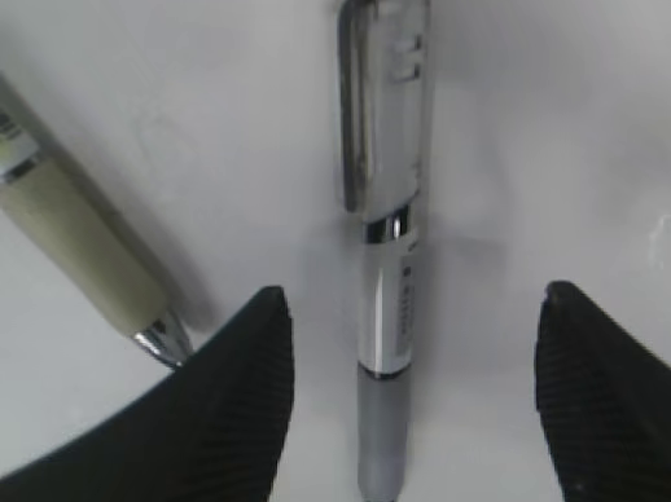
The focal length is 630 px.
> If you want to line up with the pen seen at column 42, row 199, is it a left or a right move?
Left.
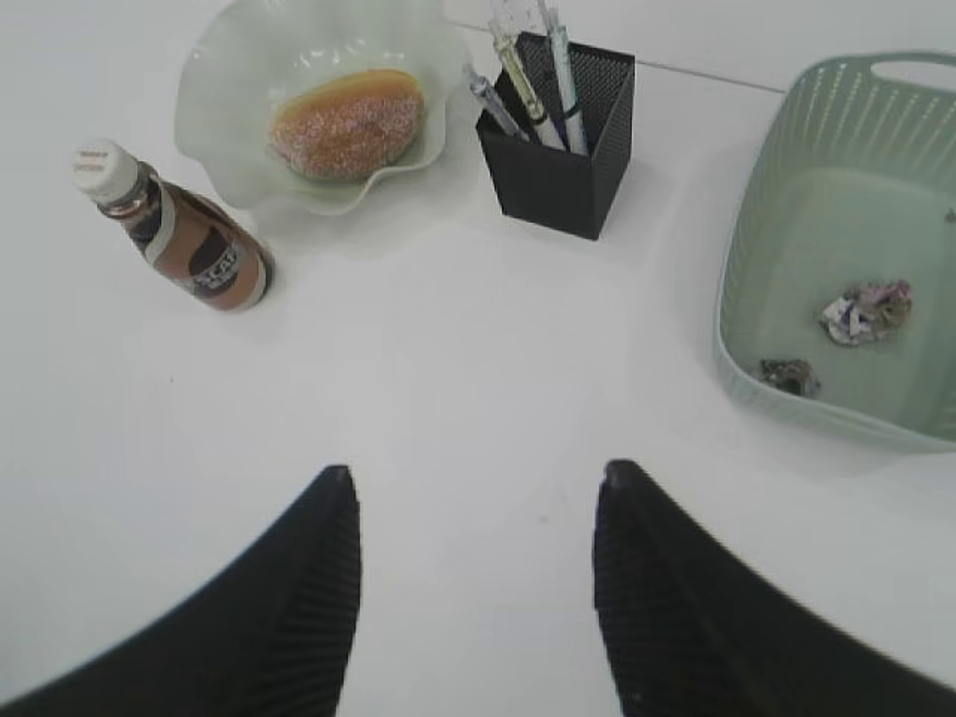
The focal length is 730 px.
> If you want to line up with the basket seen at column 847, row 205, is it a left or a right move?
Right.
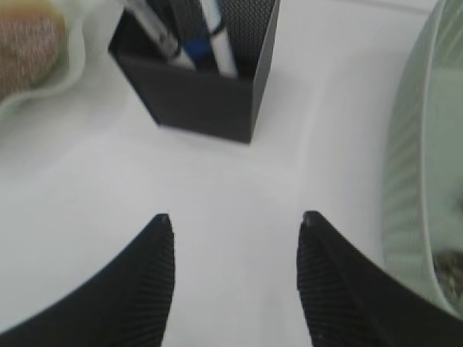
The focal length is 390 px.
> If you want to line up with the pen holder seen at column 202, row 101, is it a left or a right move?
Left.
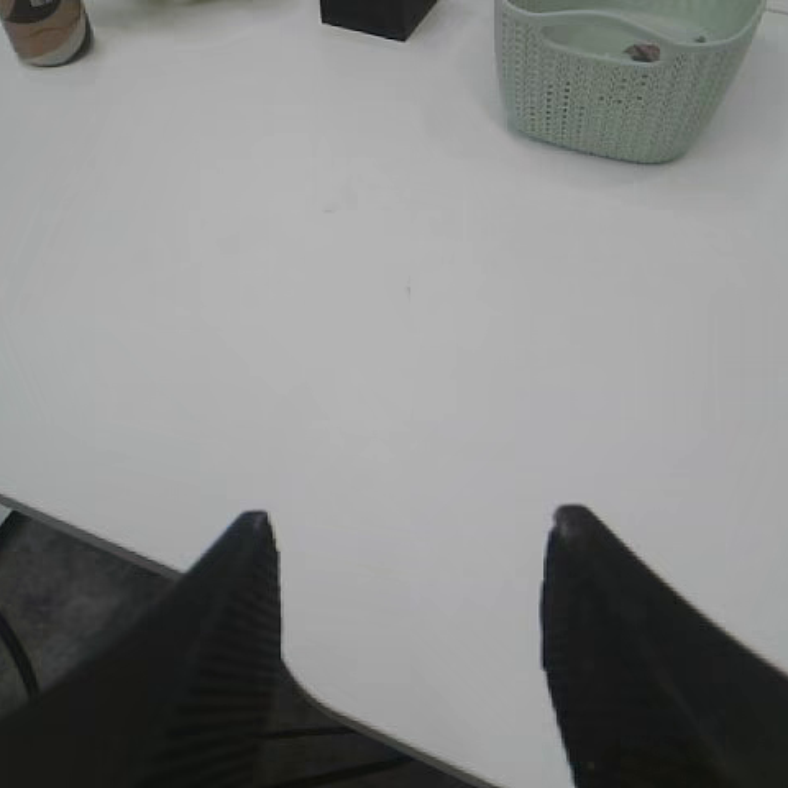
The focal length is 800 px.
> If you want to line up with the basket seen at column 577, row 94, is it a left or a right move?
Right.
